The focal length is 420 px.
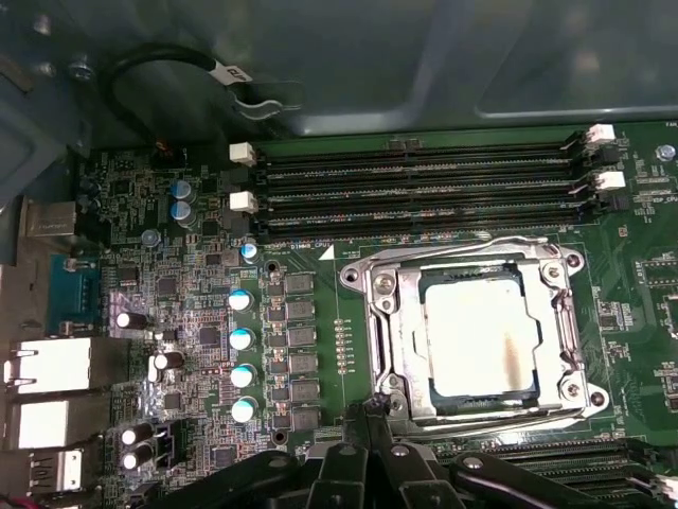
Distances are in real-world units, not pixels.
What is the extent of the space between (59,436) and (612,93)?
0.797 ft

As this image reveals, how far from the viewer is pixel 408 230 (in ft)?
0.583

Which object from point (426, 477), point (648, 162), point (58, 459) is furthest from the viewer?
point (648, 162)

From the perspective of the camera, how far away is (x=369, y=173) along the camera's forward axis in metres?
0.182

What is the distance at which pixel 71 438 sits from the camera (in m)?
0.137

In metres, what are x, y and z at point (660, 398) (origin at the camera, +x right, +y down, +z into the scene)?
(0.131, 0.056, 0.168)

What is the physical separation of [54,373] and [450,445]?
0.143 metres

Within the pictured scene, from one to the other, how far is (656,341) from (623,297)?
2.2 centimetres

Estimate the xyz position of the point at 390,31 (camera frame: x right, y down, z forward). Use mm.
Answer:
(17, -72, 131)

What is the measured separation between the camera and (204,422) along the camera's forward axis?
0.532ft

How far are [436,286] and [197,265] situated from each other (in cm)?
9.8

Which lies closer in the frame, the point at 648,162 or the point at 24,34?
the point at 24,34

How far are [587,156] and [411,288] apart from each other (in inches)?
3.64

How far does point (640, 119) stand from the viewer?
192 mm

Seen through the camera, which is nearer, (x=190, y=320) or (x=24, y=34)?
(x=24, y=34)

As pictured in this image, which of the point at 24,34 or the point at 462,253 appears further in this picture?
the point at 462,253

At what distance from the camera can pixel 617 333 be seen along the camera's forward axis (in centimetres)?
17.3

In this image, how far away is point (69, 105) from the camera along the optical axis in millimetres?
133

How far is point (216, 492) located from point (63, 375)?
0.078 metres

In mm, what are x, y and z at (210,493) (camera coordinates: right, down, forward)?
(-28, 52, 92)

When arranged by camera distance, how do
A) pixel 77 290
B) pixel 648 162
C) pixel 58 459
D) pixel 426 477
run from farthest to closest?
pixel 648 162
pixel 77 290
pixel 58 459
pixel 426 477

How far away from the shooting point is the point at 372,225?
0.178 metres

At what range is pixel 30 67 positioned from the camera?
0.375 feet
